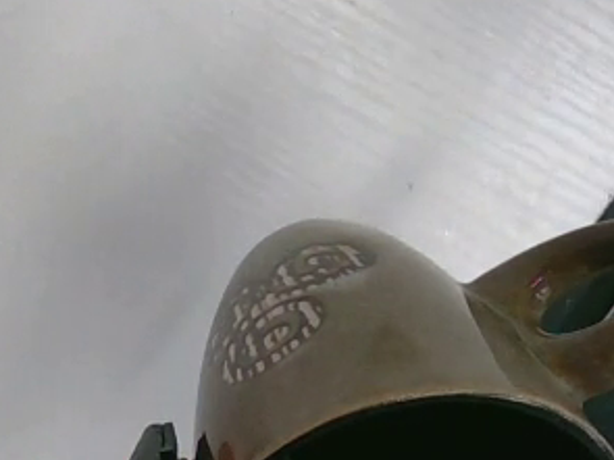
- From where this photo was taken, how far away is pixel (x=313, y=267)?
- 14.9 centimeters.
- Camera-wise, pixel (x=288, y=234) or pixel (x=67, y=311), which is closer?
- Pixel (x=288, y=234).
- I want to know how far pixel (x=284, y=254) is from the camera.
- 16.1 centimeters.
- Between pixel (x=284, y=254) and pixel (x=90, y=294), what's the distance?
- 15.4 centimeters.
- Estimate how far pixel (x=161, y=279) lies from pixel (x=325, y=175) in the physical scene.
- 6.9 centimeters.
